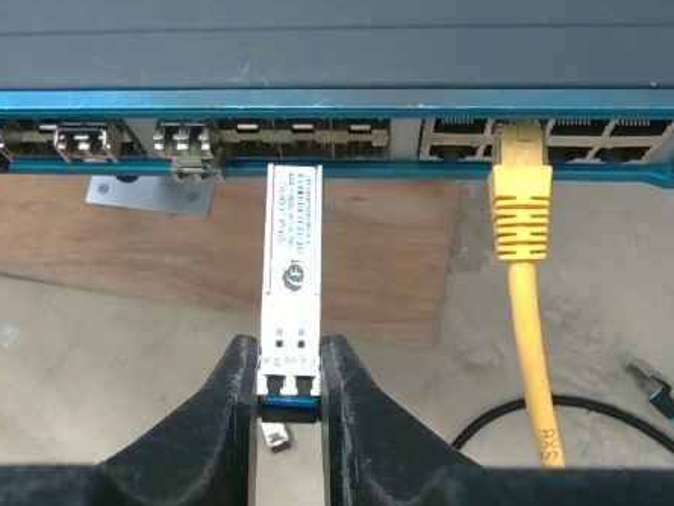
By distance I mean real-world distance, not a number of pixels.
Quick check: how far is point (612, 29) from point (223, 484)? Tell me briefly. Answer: I get 12.6 cm.
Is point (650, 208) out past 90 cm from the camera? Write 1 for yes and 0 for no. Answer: 0
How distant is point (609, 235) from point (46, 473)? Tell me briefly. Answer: Straight line: 43.0 cm.
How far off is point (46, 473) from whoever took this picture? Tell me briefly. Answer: 3.4 cm or so.
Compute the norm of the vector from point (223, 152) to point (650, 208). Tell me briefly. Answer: roughly 33.7 cm
